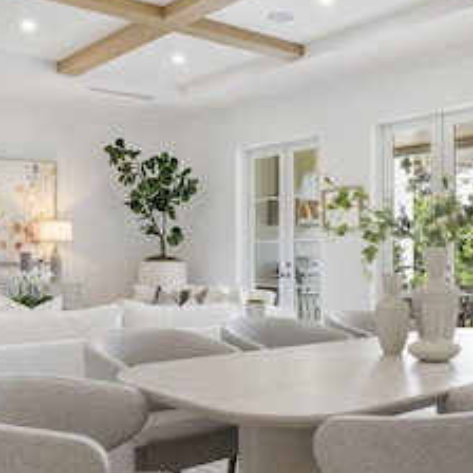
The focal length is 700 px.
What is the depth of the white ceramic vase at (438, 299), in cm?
247.5
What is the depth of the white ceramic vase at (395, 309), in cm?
256.2
